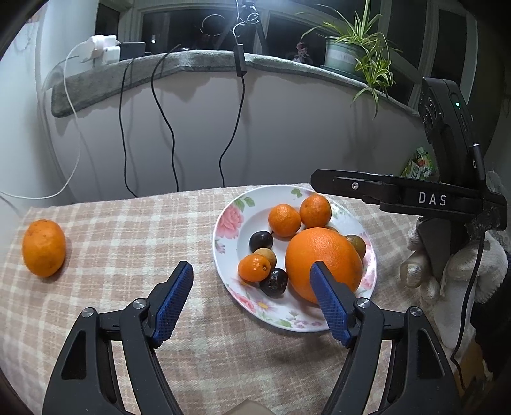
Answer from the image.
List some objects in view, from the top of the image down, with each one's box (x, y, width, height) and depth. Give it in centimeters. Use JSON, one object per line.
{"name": "white floral plate", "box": [213, 185, 164, 147], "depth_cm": 22.3}
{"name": "large orange fruit", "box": [299, 194, 33, 34], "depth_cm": 21.2}
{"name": "large orange fruit", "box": [268, 204, 33, 33], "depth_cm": 21.1}
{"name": "large orange fruit", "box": [285, 228, 78, 76], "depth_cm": 15.5}
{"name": "dark purple grape", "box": [249, 231, 25, 22], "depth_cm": 19.9}
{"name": "green olive fruit", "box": [345, 235, 21, 24], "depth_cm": 17.9}
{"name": "green olive fruit", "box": [254, 248, 23, 21], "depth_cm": 18.1}
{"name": "dark purple grape", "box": [260, 268, 28, 30], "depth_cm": 15.9}

